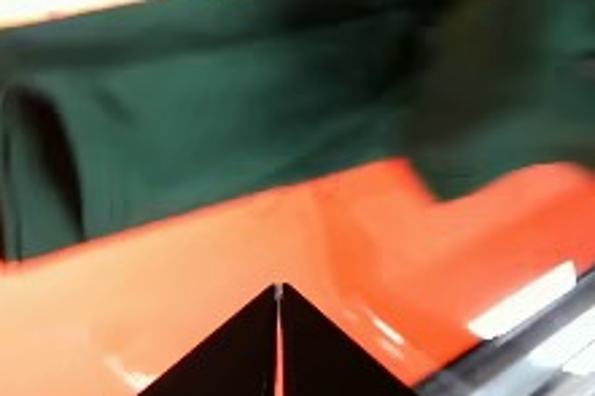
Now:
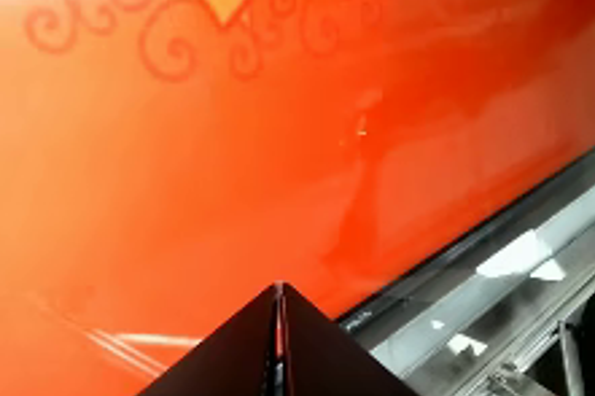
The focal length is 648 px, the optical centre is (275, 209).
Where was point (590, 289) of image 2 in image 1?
out of view
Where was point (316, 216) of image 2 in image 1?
[349, 327]
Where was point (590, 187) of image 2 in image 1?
out of view
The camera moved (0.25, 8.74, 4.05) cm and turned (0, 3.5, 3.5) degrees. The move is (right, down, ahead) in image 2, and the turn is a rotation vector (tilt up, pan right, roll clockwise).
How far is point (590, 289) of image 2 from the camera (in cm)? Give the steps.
Same point in image 1: out of view, so can't triangulate
Depth ≈ 70.7 cm
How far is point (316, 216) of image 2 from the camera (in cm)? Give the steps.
Same point in image 1: (349, 327)
Lens distortion: small
Without the rotation = (349, 327) rotated by (0, -3.5, -3.5) degrees = (316, 323)
Disparity in y = 323 − 216 = 107 px
Pixels from centre = 323 − 209 = 114 px
Depth = (focal length × move down − pixels from centre × move ahead) ÷ disparity = (648 × 8.74 − 114 × 4.05) ÷ 107 = (5663.52 − 461.7) ÷ 107 = 5201.82 ÷ 107 = 48.6 cm
